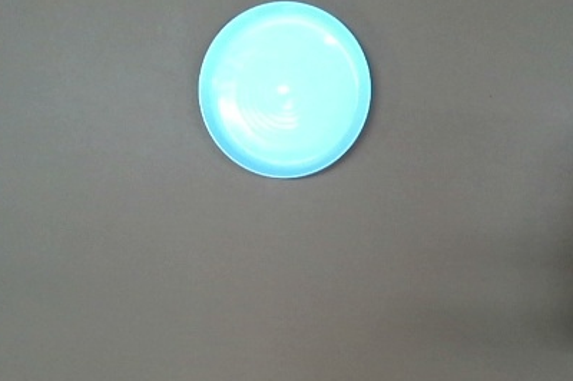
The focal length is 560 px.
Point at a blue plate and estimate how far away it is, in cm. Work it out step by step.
Location: (284, 73)
Edges: (285, 2), (285, 176)
Span in pixels = 176 - 2 = 174 px
Real span ≈ 18.5 cm
Distance from the camera = focal length * real span / span in pixels = 560 * 18.5 / 174 = 59.5 cm
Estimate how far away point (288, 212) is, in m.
0.625
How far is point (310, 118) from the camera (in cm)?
60.7
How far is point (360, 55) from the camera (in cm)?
58.7
